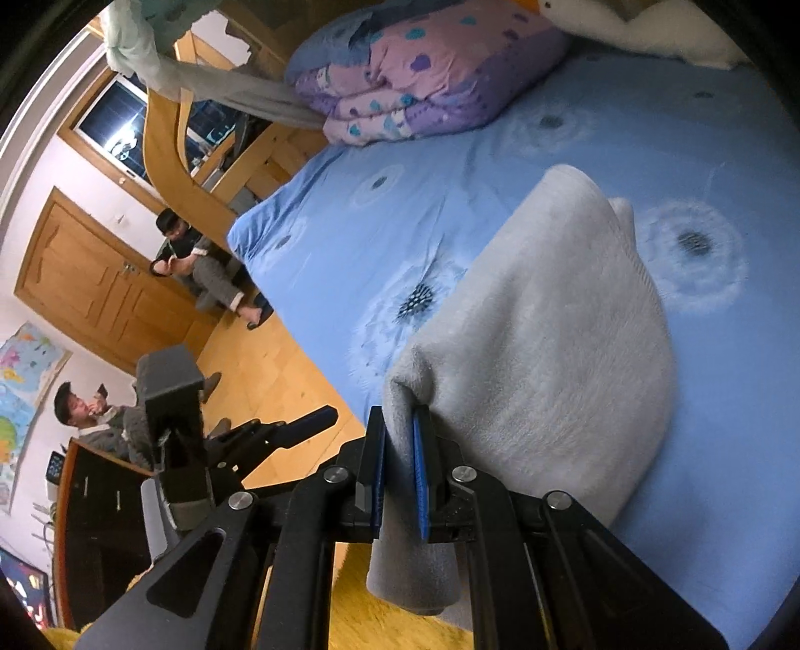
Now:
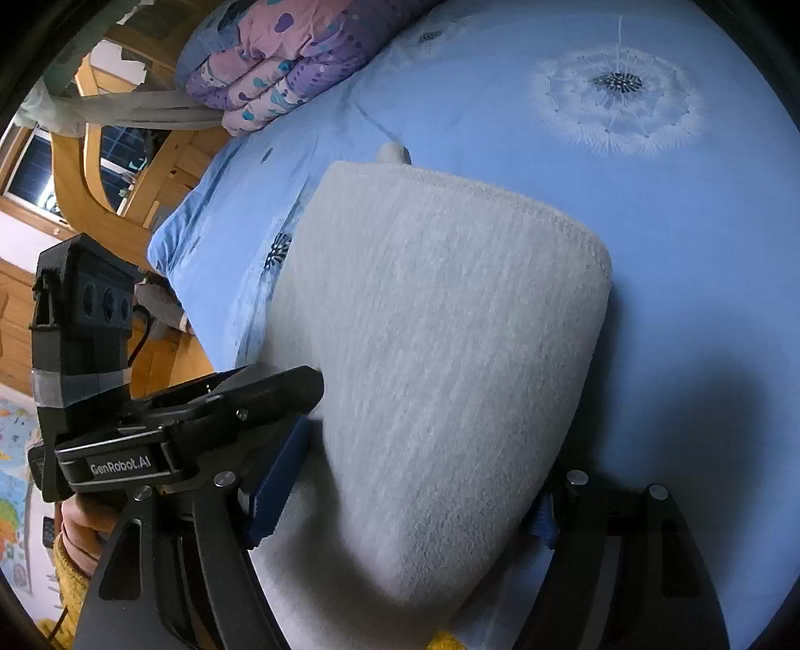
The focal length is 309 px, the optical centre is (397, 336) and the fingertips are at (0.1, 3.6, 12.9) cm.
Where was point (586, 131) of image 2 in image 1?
[664, 287]
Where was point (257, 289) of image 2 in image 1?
[397, 326]
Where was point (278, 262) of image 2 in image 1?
[421, 310]
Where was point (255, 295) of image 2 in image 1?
[395, 330]
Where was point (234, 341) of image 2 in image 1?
[365, 362]
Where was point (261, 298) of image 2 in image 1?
[405, 336]
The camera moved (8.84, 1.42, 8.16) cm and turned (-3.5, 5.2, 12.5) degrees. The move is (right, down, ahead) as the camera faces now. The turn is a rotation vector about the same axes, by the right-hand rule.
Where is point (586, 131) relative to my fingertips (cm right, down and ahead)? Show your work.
Same point in image 1: (664, 287)
Lens distortion: too large to triangulate
Depth: about 11.9 cm
Right of the camera: about 10.5 cm
Down from the camera: about -11.4 cm
From the fingertips = (right, down, depth) - fingertips = (10.5, -11.4, 11.9) - (0.1, 3.6, 12.9) = (10.4, -15.0, -1.0) cm
Between the fingers? no
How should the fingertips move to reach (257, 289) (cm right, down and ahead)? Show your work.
Same point in image 1: (397, 326)
Lens distortion: too large to triangulate
Depth: about 25.9 cm
Right of the camera: about -12.7 cm
Down from the camera: about -4.3 cm
From the fingertips = (right, down, depth) - fingertips = (-12.7, -4.3, 25.9) - (0.1, 3.6, 12.9) = (-12.8, -7.9, 13.0) cm
Between the fingers? no
